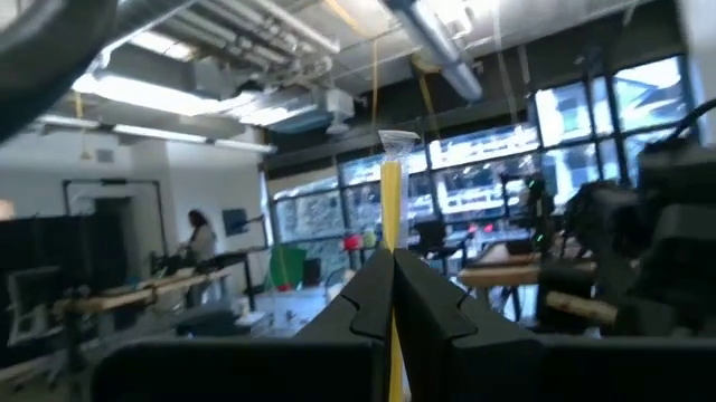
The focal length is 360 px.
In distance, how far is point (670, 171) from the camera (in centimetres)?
28.1

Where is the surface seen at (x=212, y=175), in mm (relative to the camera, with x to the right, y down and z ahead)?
(-1893, -367, 4612)

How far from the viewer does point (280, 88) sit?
4.099m

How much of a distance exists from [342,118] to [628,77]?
10.432ft

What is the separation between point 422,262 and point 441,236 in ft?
12.635

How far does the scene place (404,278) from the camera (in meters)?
0.087

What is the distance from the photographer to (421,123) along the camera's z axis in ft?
14.462

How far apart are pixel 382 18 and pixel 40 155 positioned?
11.716 ft

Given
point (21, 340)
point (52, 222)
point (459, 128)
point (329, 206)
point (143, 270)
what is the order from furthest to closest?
1. point (329, 206)
2. point (459, 128)
3. point (143, 270)
4. point (52, 222)
5. point (21, 340)

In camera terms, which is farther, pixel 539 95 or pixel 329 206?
pixel 329 206

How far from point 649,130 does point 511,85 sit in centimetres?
142.7

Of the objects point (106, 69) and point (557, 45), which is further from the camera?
point (557, 45)

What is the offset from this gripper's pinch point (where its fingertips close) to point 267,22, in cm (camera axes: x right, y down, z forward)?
(-79.3, -156.2, 294.2)

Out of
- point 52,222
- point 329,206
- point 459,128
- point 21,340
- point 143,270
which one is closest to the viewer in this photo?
point 21,340

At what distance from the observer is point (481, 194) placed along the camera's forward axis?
407.1cm

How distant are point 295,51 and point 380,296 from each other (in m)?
3.829

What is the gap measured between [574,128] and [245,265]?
3795 millimetres

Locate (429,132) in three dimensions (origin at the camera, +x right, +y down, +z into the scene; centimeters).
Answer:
(82.7, -87.2, 436.5)

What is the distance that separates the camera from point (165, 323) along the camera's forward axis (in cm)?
308.6

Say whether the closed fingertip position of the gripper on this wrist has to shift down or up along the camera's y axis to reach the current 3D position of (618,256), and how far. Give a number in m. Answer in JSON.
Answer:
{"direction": "down", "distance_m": 0.025}

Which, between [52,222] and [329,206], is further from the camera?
[329,206]

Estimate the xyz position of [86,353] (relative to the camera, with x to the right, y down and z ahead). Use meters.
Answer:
(-2.196, 1.197, 2.873)

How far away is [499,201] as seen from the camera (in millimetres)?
3982

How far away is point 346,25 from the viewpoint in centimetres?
333.9

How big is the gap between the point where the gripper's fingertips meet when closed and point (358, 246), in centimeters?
424.5

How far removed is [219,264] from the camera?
12.235ft

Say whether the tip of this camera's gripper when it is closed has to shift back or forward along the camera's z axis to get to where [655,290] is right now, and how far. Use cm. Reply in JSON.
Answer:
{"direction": "forward", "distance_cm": 17.0}
